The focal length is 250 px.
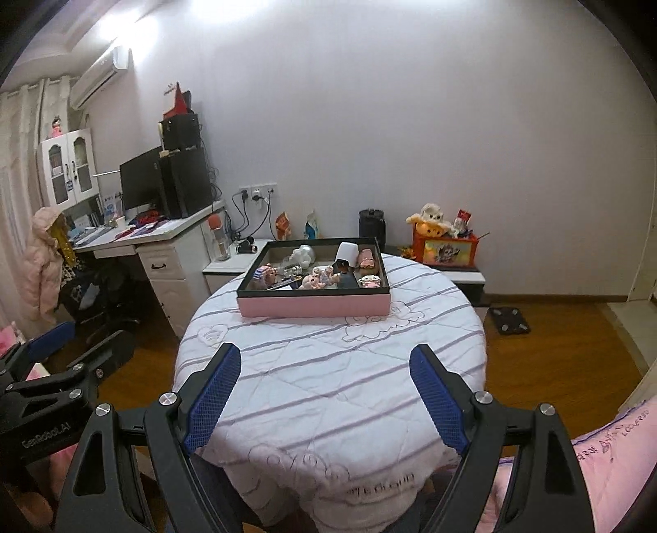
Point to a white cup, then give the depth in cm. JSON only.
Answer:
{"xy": [346, 250], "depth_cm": 58.8}

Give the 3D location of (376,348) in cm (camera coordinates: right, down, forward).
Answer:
(8.2, 10.6, 38.1)

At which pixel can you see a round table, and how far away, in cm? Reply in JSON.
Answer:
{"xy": [328, 377], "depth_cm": 34.1}

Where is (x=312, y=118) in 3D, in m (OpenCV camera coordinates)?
(-0.059, -0.860, 1.142)

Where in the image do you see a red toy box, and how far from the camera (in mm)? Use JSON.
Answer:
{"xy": [449, 248], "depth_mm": 1137}

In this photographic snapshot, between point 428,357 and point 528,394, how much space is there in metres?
1.347

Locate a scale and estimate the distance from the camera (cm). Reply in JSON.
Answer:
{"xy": [508, 319], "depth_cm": 131.9}

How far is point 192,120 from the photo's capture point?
1075mm

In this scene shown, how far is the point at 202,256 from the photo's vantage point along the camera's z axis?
1.285 meters

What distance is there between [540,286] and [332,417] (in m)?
1.918

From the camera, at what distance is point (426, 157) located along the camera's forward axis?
1145 millimetres

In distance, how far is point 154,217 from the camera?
1.284 metres

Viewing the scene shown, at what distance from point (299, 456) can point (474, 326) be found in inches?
14.06

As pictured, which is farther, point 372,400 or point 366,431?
point 372,400

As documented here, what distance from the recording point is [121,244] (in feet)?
3.567

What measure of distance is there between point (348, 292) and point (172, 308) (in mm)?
1253

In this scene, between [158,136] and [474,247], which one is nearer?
[474,247]

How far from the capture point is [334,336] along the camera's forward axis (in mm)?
416

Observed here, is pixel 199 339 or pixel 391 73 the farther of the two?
pixel 391 73

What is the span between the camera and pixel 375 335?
1.334 ft

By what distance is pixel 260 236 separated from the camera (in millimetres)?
1546
